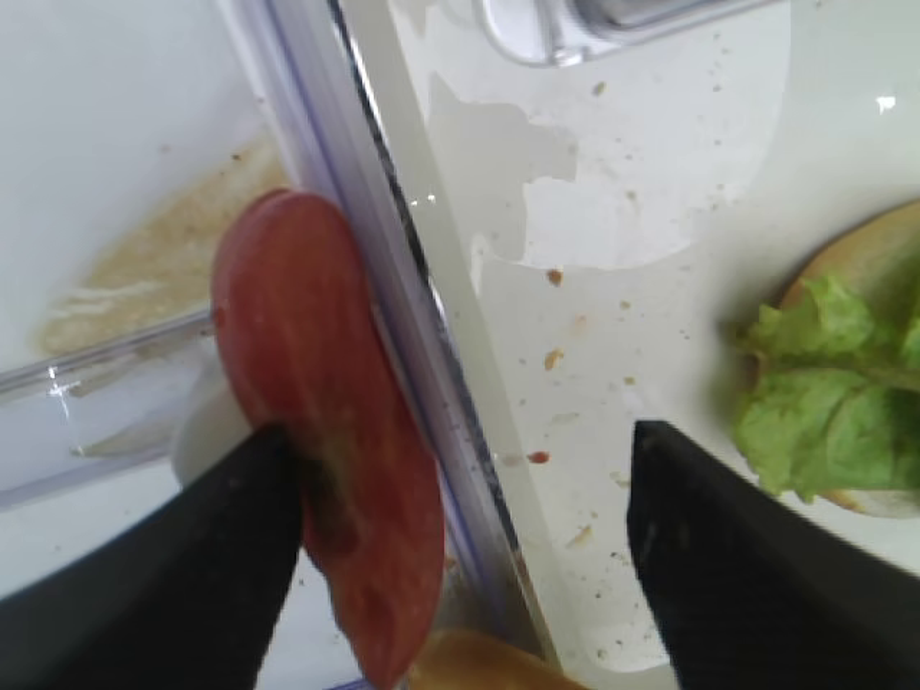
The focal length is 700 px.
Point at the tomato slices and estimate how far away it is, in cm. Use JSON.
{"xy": [337, 476], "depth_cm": 12.1}
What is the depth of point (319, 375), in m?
0.12
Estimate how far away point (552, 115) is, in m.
0.16
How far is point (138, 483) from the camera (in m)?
0.19
